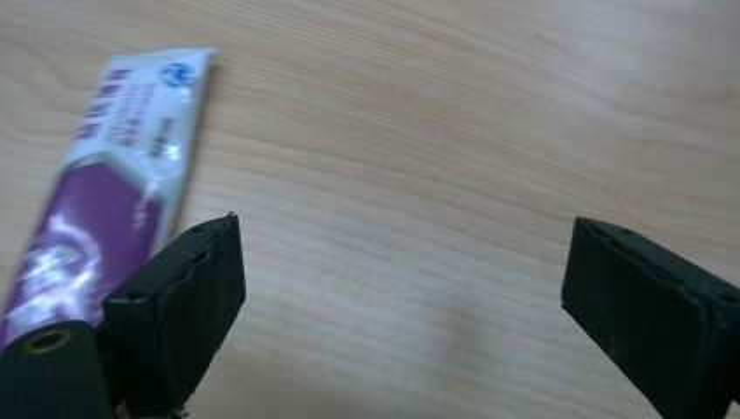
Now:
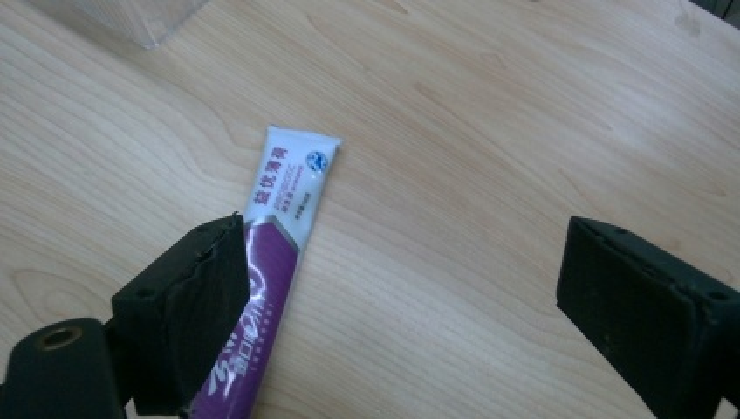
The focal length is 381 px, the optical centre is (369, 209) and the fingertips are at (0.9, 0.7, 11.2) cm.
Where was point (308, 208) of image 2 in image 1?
[173, 141]
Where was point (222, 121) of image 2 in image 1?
[49, 64]
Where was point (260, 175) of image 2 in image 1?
[88, 106]
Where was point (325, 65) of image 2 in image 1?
out of view
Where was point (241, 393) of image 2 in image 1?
out of view
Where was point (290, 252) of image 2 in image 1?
[138, 200]
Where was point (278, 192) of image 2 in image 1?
[113, 120]
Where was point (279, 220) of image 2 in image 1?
[118, 158]
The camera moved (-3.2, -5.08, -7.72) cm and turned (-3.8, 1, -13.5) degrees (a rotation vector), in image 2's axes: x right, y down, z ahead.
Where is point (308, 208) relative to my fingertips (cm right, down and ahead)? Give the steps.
Same point in image 1: (173, 141)
Lens distortion: small
With the camera's turn undone = (173, 141) rotated by (3.8, -1, 13.5) degrees = (186, 68)
Shift in y = 68 − 208 = -140 px
Pixels from centre = 68 − 209 = -141 px
Depth = (focal length × move down − pixels from centre × move ahead) ÷ shift = (381 × (-5.08) − (-141) × (-7.72)) ÷ (-140) = (-1935.48 − 1088.52) ÷ (-140) = -3024 ÷ (-140) = 21.6 cm
Right of the camera = (x − centre x) × depth ÷ focal length = (308 − 369) × 21.6 ÷ 381 = -3.5 cm
Down from the camera = (y − centre y) × depth ÷ focal length = (208 − 209) × 21.6 ÷ 381 = -0.1 cm
From the fingertips = (right, down, depth) − fingertips = (-3.5, -0.1, 21.6) − (0.9, 0.7, 11.2) = (-4.4, -0.8, 10.4) cm
Between the fingers? no
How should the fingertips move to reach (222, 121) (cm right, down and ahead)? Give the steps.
Same point in image 1: (49, 64)
Lens distortion: small
With the camera's turn undone = (49, 64) rotated by (3.8, -1, 13.5) degrees = (74, -44)
Shift in y = -44 − 121 = -165 px
Pixels from centre = -44 − 209 = -253 px
Depth = (focal length × move down − pixels from centre × move ahead) ÷ shift = (381 × (-5.08) − (-253) × (-7.72)) ÷ (-165) = (-1935.48 − 1953.16) ÷ (-165) = -3888.64 ÷ (-165) = 23.6 cm
Right of the camera = (x − centre x) × depth ÷ focal length = (222 − 369) × 23.6 ÷ 381 = -9.1 cm
Down from the camera = (y − centre y) × depth ÷ focal length = (121 − 209) × 23.6 ÷ 381 = -5.5 cm
From the fingertips = (right, down, depth) − fingertips = (-9.1, -5.5, 23.6) − (0.9, 0.7, 11.2) = (-10.0, -6.2, 12.4) cm
Between the fingers? no
